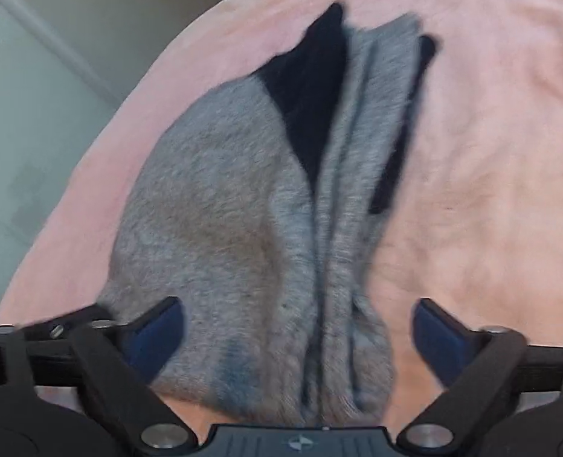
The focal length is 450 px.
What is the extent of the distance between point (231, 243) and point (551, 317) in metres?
0.150

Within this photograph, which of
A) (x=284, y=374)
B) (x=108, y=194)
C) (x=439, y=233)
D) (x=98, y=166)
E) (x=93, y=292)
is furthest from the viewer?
(x=98, y=166)

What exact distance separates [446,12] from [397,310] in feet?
0.756

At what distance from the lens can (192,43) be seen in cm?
74.9

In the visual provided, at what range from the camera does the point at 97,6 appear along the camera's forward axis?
1.114 meters

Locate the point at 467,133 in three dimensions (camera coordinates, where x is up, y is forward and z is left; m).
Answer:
(0.047, 0.207, -0.093)

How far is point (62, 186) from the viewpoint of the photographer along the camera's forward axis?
95.9 cm

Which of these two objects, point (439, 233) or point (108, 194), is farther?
point (108, 194)

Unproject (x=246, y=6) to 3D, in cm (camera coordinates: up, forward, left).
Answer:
(35.6, 66.3, 6.0)

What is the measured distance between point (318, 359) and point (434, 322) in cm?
5.8

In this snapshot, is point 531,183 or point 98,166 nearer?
point 531,183

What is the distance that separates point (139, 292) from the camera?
258mm

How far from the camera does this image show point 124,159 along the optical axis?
57.4 centimetres

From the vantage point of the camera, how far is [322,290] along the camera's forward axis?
0.170 metres

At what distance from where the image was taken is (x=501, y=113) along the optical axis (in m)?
0.198

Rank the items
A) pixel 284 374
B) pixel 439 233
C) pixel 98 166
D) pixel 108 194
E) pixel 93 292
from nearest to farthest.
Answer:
1. pixel 284 374
2. pixel 439 233
3. pixel 93 292
4. pixel 108 194
5. pixel 98 166

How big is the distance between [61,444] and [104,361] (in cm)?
2.7

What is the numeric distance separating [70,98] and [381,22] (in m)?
0.911

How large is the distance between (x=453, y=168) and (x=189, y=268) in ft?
0.481

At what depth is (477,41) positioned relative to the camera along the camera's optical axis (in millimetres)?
242

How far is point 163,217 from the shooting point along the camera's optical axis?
27.8 cm

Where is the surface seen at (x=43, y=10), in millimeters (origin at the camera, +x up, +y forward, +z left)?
(566, 974, 641)
